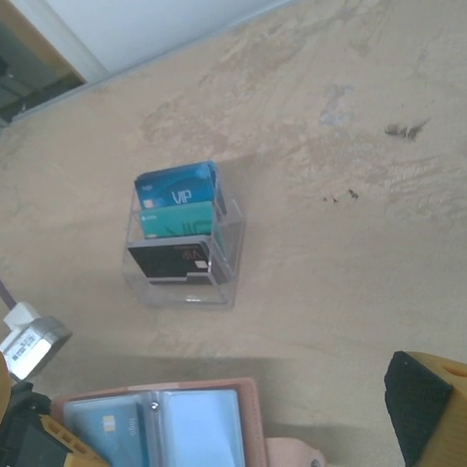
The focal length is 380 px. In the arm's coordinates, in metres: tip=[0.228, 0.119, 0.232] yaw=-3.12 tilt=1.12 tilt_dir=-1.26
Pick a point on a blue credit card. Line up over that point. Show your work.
Blue credit card: at (190, 184)
Spot straight below the gripper: (366, 440)
Offset right in the image ~ -0.101 m
Offset up in the image ~ 0.215 m
Image right, in the arm's axes = (cos(yaw), sin(yaw)) = (cos(-3.12), sin(-3.12)) = (-1.000, -0.022)
Image up, in the arm's axes = (-sin(yaw), cos(yaw)) = (0.022, -1.000)
Move = offset right * image right + offset up * image up = -0.101 * (-1.000, -0.022) + 0.215 * (0.022, -1.000) = (0.106, -0.213) m
New position = tip + move = (0.228, 0.119) + (0.106, -0.213) = (0.334, -0.094) m
Distance to move = sqrt(0.106**2 + (-0.213)**2) = 0.238 m
Lined up before the move (within 0.02 m)? 0.238 >= 0.02, so no
